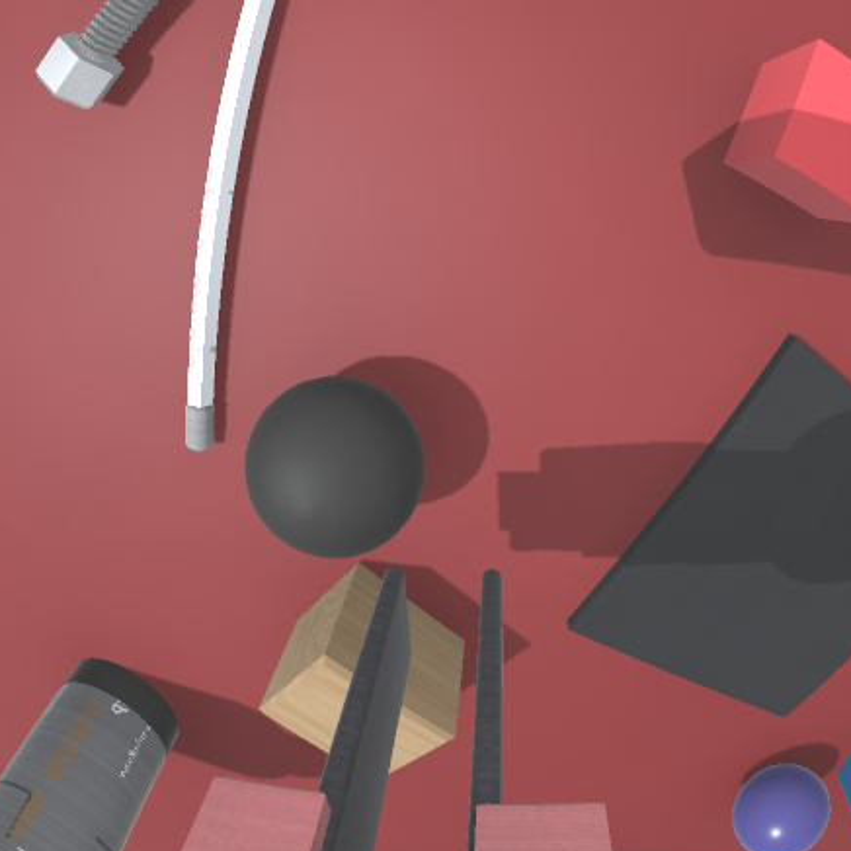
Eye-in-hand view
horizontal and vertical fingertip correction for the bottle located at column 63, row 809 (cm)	left 13.3, down 8.7
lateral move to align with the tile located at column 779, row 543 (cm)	right 9.0
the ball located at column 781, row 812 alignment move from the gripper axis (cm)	right 12.0, down 11.6
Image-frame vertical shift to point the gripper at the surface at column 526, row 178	up
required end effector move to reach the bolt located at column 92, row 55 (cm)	left 8.3, up 12.5, forward 2.2
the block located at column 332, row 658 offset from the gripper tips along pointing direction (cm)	0.7
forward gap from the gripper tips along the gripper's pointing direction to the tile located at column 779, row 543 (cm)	3.8
